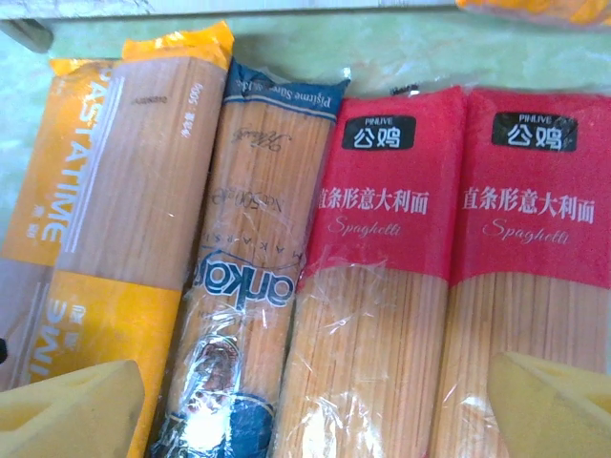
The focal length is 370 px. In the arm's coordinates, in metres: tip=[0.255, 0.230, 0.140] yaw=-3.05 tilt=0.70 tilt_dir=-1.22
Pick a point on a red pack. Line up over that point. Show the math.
Red pack: at (382, 286)
Going straight down, the gripper lands at: (355, 348)
Offset right in the image: about 0.014 m
Offset up in the image: about 0.029 m
Image right, in the arm's axes = (cos(yaw), sin(yaw)) = (cos(-3.05), sin(-3.05)) = (-0.996, -0.091)
Image up, in the arm's axes = (-sin(yaw), cos(yaw)) = (0.091, -0.996)
Move = offset right * image right + offset up * image up = 0.014 * (-0.996, -0.091) + 0.029 * (0.091, -0.996) = (-0.011, -0.030) m
New position = tip + move = (0.255, 0.230) + (-0.011, -0.030) = (0.244, 0.200) m
Distance to move = sqrt((-0.011)^2 + (-0.030)^2) = 0.032 m
Already lined up (within 0.02 m)? 0.032 >= 0.02, so no
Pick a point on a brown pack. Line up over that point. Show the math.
Brown pack: at (248, 286)
Going straight down, the gripper lands at: (355, 348)
Offset right in the image: about -0.054 m
Offset up in the image: about 0.032 m
Image right, in the arm's axes = (cos(yaw), sin(yaw)) = (cos(-3.05), sin(-3.05)) = (-0.996, -0.091)
Image up, in the arm's axes = (-sin(yaw), cos(yaw)) = (0.091, -0.996)
Move = offset right * image right + offset up * image up = -0.054 * (-0.996, -0.091) + 0.032 * (0.091, -0.996) = (0.057, -0.027) m
New position = tip + move = (0.255, 0.230) + (0.057, -0.027) = (0.312, 0.203) m
Distance to move = sqrt(0.057^2 + (-0.027)^2) = 0.063 m
Already lined up (within 0.02 m)? 0.063 >= 0.02, so no
